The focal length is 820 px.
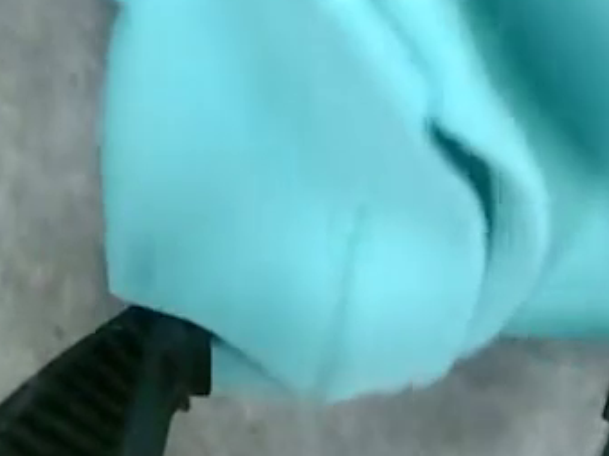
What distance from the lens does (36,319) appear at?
0.152 m

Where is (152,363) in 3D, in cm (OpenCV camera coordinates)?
(-2.1, 1.9, 11.2)

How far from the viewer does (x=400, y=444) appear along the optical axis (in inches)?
6.51

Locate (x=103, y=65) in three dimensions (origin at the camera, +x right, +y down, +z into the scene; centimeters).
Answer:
(-3.3, -2.7, 13.1)

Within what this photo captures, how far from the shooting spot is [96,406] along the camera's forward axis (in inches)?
4.03

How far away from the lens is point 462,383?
6.26 inches

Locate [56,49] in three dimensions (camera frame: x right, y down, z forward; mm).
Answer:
(-40, -29, 130)

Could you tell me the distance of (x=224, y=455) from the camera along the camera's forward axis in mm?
166

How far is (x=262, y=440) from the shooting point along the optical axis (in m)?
0.165

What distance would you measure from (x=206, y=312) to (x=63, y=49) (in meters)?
0.049

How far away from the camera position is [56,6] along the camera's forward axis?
0.127 meters

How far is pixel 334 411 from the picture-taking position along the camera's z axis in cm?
16.2

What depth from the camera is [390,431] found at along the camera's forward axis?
0.538 ft
